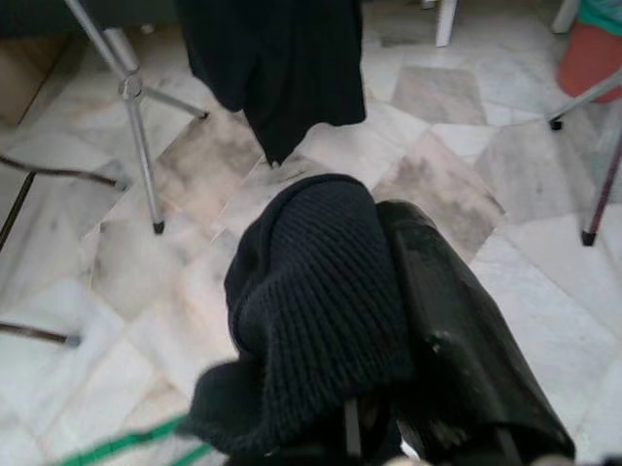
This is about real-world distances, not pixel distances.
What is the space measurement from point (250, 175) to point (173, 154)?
0.262 metres

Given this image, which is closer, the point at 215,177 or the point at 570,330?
the point at 570,330

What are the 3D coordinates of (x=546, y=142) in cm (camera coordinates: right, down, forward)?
(62.4, -23.1, 103.9)

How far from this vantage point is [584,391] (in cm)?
73.3

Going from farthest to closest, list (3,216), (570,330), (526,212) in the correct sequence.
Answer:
(3,216)
(526,212)
(570,330)

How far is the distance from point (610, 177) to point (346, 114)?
585 millimetres

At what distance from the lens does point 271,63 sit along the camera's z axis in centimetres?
71.4

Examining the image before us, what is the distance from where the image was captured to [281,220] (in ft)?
0.249

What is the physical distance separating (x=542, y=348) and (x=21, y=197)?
125.4 centimetres

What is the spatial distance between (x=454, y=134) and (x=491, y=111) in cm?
14.3

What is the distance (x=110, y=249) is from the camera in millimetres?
1014

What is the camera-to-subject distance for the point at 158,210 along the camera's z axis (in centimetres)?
100.7

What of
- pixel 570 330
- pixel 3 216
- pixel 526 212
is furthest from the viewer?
pixel 3 216

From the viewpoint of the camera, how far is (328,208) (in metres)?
0.070

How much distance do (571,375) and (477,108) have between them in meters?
0.739

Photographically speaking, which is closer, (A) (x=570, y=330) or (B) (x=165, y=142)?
(A) (x=570, y=330)

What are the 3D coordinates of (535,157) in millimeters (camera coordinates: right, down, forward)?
(580, -185, 1017)

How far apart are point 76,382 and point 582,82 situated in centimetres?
146.9

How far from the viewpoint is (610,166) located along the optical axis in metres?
0.800

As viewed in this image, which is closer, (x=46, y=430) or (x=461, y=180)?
(x=46, y=430)

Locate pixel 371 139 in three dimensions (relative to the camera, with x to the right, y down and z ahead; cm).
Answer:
(17.0, -25.4, 111.2)

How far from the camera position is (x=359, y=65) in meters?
0.880

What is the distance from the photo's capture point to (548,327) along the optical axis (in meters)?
0.799
